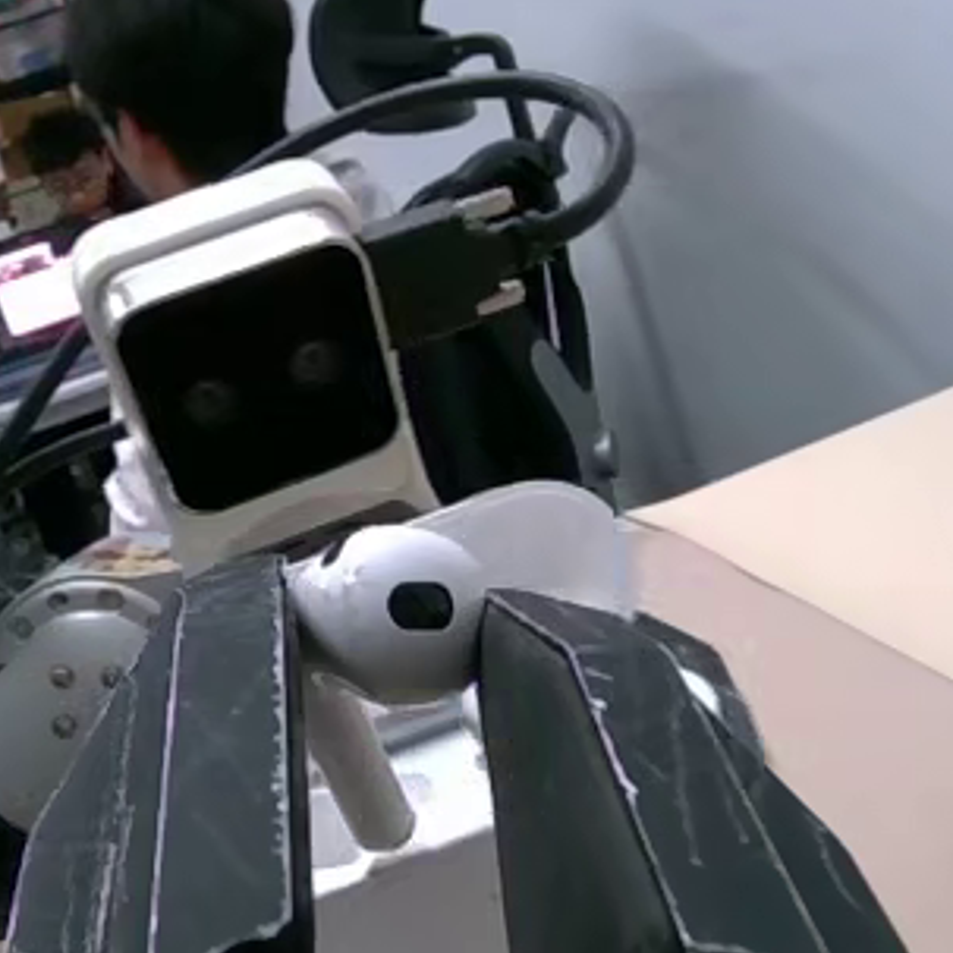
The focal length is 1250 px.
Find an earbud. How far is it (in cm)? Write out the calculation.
Location: (391, 599)
Opposite edges: (386, 526), (386, 702)
Size in the image = 702 − 526 = 176 px
Physical size ≈ 1.5 cm
Depth = focal length × physical size ÷ size in the image = 1250 × 1.5 ÷ 176 = 10.7 cm
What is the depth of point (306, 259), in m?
0.182
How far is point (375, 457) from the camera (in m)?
0.200
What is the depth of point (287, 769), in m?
0.069
